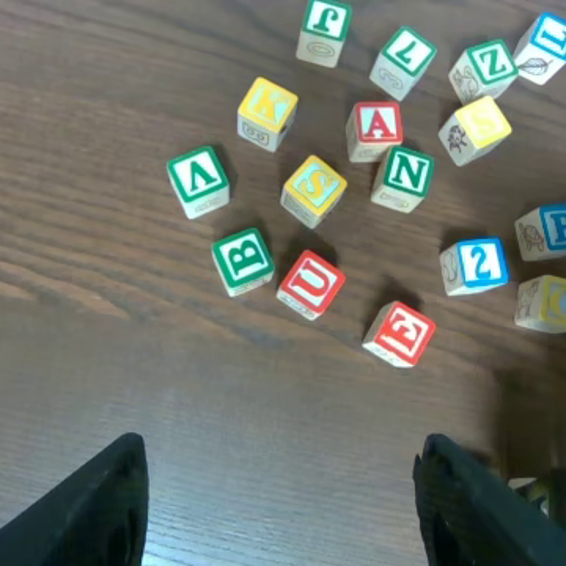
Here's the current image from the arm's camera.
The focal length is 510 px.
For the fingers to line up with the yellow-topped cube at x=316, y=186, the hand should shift 0.025m to the right.
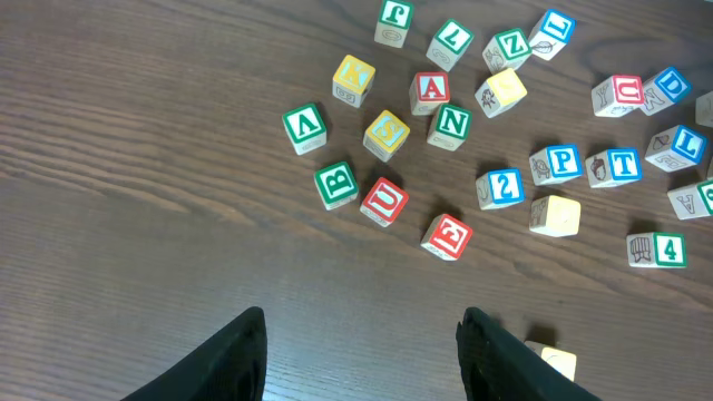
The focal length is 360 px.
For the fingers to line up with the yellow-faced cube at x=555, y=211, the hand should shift 0.173m to the right.
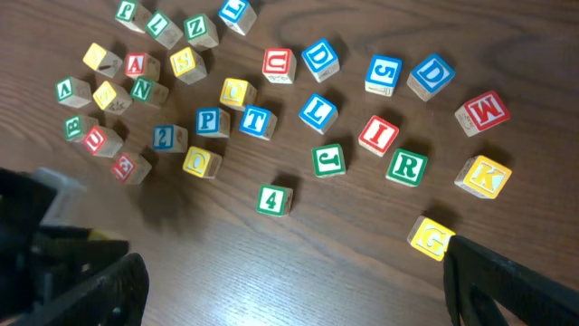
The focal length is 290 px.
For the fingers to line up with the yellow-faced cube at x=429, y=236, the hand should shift 0.132m to the right.
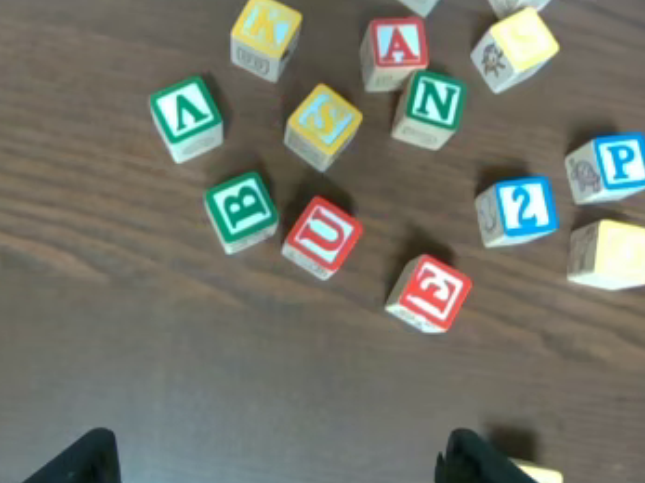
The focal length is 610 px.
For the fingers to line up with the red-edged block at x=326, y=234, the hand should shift 0.026m to the right.
